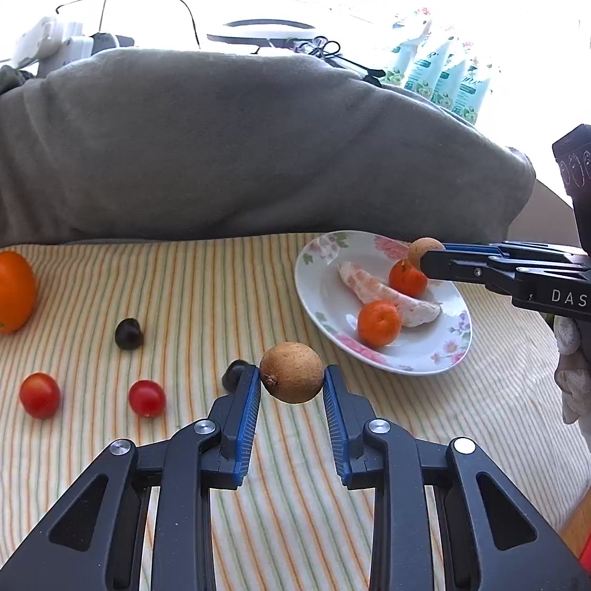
Edge to edge, the small brown fruit spans 2.3 cm.
The small brown fruit and the striped cloth differ in depth, and the closer of them is the small brown fruit.
